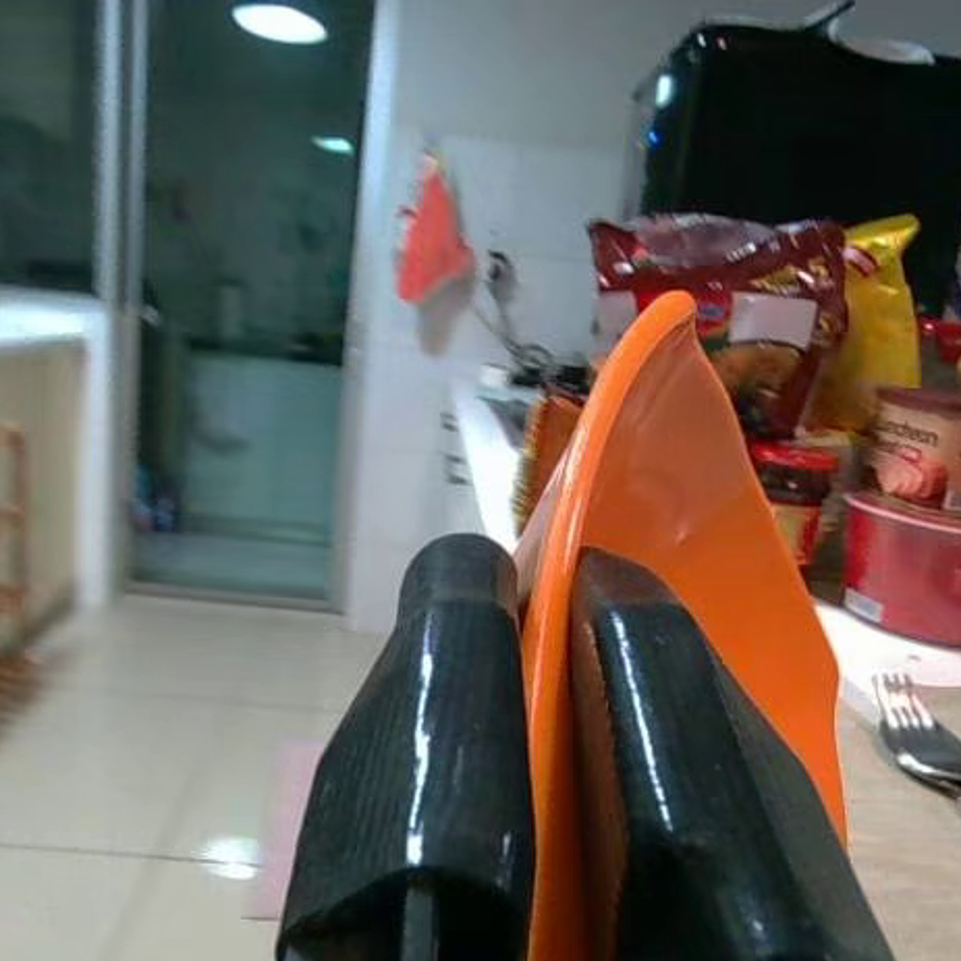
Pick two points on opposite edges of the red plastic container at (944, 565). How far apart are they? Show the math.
Real size ~ 8.6 cm
Opposite edges: (935, 641), (951, 517)
Apparent size = sqrt((951 - 935)**2 + (641 - 517)**2) = 125 px
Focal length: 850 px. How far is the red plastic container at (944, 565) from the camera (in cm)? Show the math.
Depth = focal length * real size / apparent size = 850 * 8.6 / 125 = 58.5 cm
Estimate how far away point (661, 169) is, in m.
0.860
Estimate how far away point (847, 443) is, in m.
0.683
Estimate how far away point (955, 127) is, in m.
0.815
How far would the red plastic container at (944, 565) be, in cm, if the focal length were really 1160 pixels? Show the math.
Depth = focal length * real size / apparent size = 1160 * 8.6 / 125 = 79.8 cm
